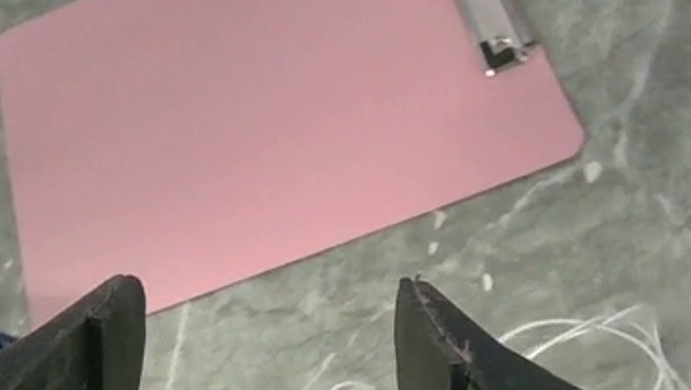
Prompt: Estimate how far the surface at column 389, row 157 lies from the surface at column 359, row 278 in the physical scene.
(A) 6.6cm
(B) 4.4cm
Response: A

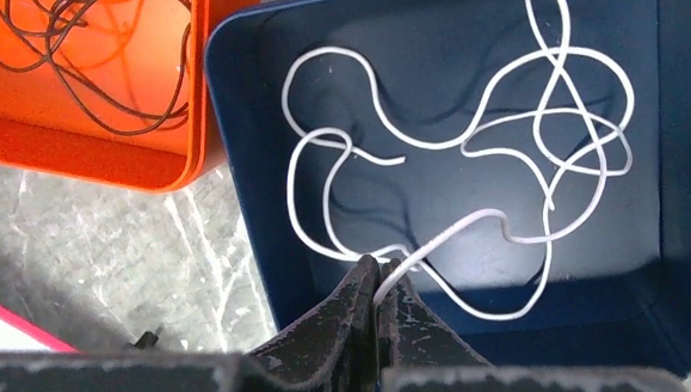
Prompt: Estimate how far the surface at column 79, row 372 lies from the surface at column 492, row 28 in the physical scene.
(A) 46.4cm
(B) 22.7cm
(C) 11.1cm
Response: B

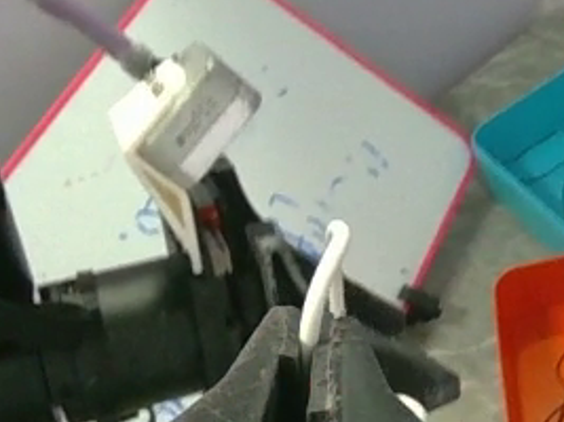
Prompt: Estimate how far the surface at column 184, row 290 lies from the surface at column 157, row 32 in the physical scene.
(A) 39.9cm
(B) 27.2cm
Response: A

